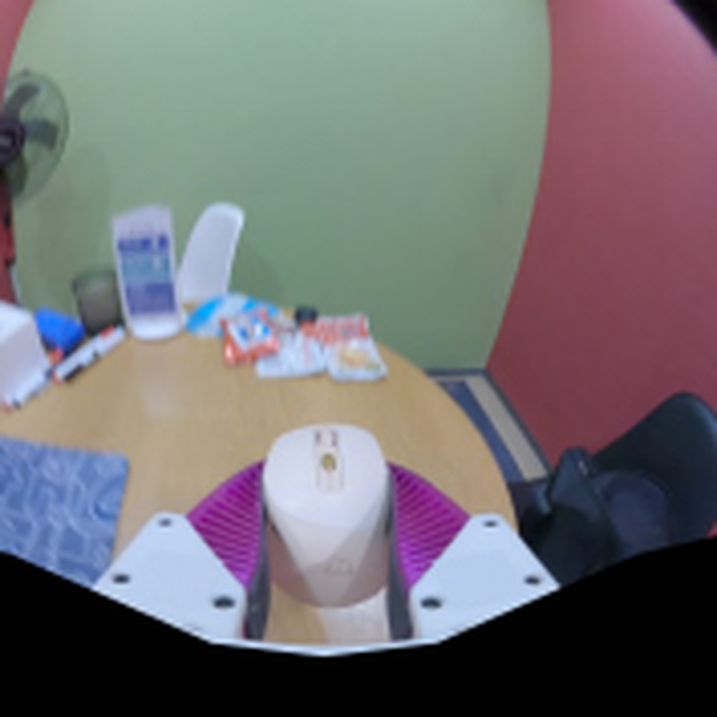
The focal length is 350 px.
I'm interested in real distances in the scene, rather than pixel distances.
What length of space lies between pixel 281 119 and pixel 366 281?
2.387 ft

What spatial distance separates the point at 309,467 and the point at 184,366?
1.366 ft

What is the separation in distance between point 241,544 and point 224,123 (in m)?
1.276

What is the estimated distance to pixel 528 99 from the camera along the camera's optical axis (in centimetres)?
107.3

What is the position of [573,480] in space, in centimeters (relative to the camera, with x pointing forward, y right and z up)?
(46.8, 35.0, -20.0)

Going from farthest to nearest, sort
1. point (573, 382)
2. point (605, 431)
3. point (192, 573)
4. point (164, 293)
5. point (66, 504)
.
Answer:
point (573, 382), point (605, 431), point (164, 293), point (66, 504), point (192, 573)

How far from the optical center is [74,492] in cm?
25.6

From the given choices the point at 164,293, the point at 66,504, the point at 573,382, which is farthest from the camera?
the point at 573,382

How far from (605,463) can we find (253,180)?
1.370 meters

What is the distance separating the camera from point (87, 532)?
0.227 m

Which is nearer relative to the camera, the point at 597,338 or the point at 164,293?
the point at 164,293

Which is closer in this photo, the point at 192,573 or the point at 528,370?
the point at 192,573

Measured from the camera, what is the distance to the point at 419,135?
3.678ft

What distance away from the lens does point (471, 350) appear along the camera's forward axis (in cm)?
179.6

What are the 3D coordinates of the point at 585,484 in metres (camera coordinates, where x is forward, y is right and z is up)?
(0.444, 0.362, -0.202)

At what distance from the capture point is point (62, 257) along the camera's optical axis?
40.34 inches

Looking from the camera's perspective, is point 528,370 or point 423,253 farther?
point 528,370

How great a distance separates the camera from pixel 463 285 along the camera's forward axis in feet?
5.096

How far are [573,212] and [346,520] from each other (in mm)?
1514

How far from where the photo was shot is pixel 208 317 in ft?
1.895

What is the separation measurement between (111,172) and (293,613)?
1396 millimetres

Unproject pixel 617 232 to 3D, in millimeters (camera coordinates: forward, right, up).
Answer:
(958, 961, 426)

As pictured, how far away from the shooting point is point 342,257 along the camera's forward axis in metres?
1.350
